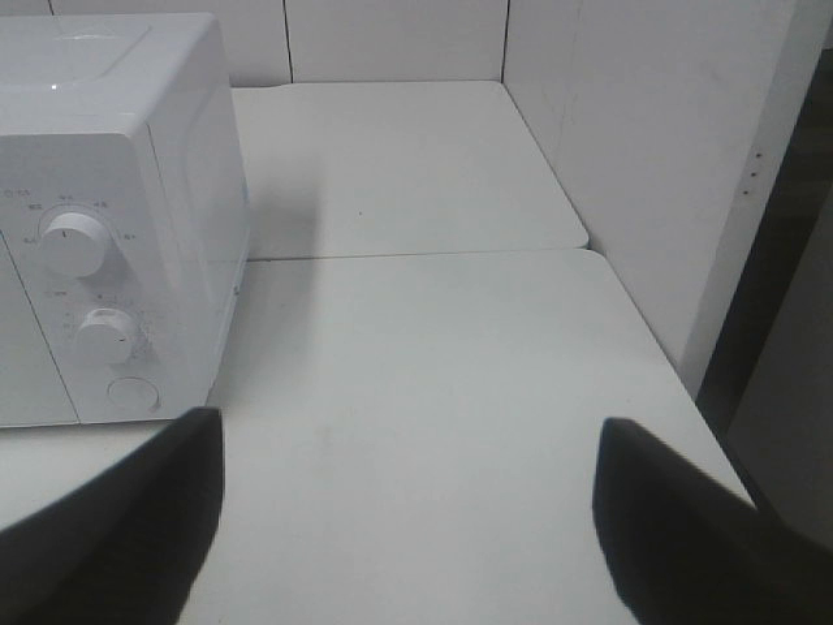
**Which sideways error, left or right from the camera's view, does the round white door button at [132, 393] have when the gripper is the reference?
[A] left
[B] right**
[A] left

**With y measured upward from the image's bottom edge, is the y of the round white door button at [132, 393] less than the y of the round control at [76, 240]?
[A] no
[B] yes**
[B] yes

